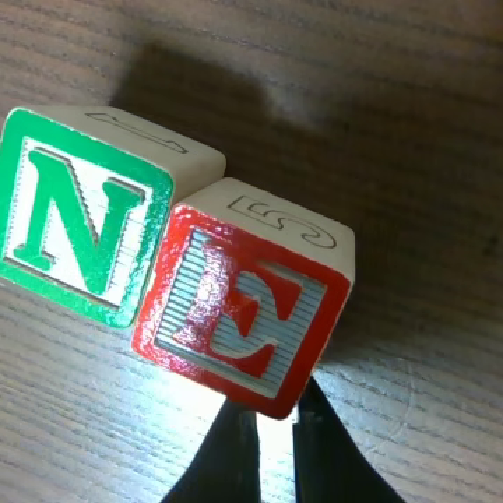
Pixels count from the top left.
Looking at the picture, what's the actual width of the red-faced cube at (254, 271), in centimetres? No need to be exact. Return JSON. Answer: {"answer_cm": 3}
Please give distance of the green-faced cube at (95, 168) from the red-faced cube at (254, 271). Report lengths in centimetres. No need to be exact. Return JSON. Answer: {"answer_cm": 3}
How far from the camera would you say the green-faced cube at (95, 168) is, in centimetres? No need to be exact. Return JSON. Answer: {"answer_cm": 7}
